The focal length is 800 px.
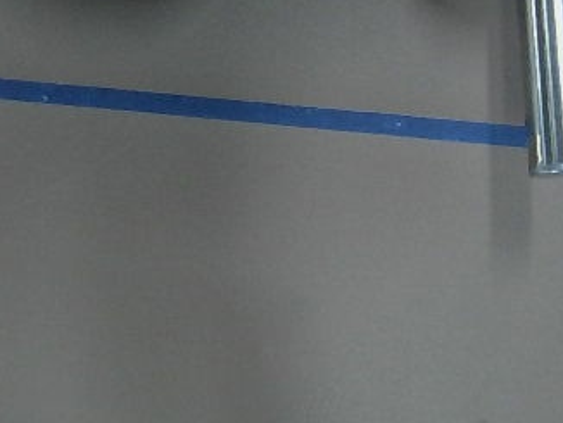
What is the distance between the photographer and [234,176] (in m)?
0.386

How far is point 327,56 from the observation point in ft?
1.252

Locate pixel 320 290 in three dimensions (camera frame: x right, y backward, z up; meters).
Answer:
(0.019, -0.387, -0.039)

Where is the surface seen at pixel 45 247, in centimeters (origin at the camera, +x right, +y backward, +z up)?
(-11.5, -39.2, -1.8)

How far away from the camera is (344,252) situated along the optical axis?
0.386 metres

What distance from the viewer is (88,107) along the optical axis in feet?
1.272

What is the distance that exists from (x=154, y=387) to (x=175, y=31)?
6.82 inches

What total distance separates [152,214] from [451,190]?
0.475ft

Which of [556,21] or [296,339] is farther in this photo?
[296,339]

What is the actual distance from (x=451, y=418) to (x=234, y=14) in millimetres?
222

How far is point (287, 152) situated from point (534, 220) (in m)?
0.123

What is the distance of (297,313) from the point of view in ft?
1.273

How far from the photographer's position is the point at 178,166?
0.387m

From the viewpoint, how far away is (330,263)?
38.6 centimetres

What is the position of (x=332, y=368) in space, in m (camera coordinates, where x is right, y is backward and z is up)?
(0.025, -0.388, -0.077)

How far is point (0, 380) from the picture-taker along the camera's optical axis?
396 millimetres

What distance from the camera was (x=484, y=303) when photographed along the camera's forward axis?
15.12 inches

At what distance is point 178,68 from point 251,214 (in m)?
0.078

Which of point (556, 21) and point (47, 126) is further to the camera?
point (47, 126)

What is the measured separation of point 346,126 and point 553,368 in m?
0.154

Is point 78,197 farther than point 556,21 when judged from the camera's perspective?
Yes
